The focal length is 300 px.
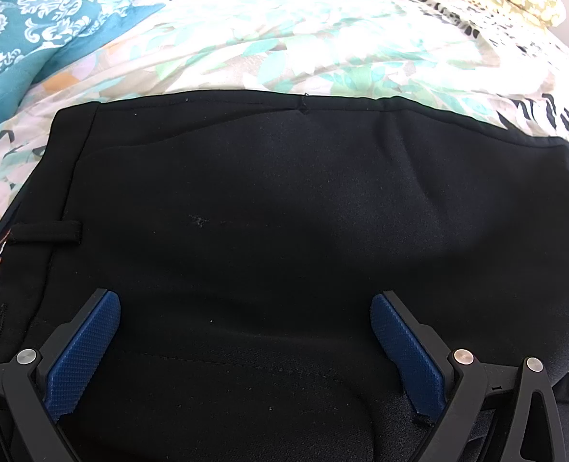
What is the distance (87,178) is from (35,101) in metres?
0.17

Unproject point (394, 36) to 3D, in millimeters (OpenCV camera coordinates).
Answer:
(137, -221, 275)

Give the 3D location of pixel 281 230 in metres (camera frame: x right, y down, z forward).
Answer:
(-0.001, 0.000, 0.119)

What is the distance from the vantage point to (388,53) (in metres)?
0.25

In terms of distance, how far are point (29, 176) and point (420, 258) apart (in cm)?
22.3

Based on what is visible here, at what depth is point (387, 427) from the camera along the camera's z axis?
7.4cm

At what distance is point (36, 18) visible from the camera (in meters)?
0.20

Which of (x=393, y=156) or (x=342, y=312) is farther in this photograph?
(x=393, y=156)

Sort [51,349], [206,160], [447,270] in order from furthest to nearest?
[206,160], [447,270], [51,349]

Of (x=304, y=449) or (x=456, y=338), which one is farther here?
(x=456, y=338)

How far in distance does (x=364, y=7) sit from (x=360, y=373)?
0.45 m

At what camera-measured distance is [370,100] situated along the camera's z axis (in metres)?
0.18

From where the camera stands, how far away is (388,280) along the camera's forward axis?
11.4 cm

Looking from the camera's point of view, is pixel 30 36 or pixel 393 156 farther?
pixel 30 36

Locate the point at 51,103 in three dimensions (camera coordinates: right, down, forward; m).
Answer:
(-0.200, -0.110, 0.182)

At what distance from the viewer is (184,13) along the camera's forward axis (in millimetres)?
286

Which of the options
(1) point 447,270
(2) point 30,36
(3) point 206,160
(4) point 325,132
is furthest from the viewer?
(2) point 30,36

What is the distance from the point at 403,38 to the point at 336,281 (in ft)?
1.04

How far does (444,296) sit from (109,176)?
16.5 cm

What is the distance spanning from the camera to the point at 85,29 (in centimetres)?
23.2

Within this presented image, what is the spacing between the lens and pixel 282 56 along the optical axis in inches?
8.59

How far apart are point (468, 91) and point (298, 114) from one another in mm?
202

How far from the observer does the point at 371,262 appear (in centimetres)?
11.7
